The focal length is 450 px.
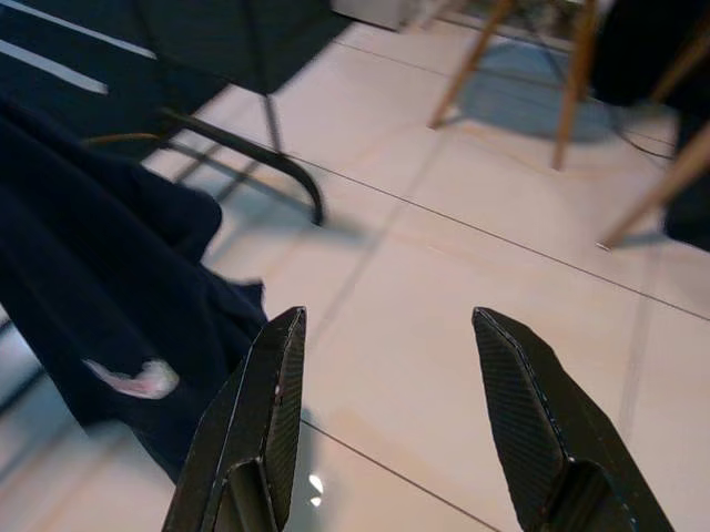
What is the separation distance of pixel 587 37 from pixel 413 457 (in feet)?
3.023

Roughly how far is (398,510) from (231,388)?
735 mm

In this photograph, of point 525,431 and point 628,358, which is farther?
point 628,358

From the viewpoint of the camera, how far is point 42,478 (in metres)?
0.794

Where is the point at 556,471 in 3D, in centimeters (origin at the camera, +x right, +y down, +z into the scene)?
(3.1, 3.2, 6.7)

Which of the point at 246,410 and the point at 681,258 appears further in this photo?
the point at 681,258

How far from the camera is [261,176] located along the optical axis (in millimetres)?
1138

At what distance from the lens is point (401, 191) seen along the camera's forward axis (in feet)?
3.563

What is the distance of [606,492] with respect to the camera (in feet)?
0.210

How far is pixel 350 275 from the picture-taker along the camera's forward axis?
37.70 inches

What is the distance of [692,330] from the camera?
85.7 cm

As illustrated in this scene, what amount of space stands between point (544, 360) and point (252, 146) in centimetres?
100.3

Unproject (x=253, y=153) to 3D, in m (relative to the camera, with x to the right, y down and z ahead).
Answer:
(-0.225, -0.240, 1.014)

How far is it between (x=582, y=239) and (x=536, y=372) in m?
1.016

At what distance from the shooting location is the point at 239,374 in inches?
3.28

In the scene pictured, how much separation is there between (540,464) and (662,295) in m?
1.016

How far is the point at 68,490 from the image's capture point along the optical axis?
78.3 centimetres

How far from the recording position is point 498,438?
9.2 centimetres

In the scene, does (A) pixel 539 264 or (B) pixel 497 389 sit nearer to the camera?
(B) pixel 497 389

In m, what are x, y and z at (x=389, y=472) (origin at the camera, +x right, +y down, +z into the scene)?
(0.060, 0.351, 0.740)

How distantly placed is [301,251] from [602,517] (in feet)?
3.133
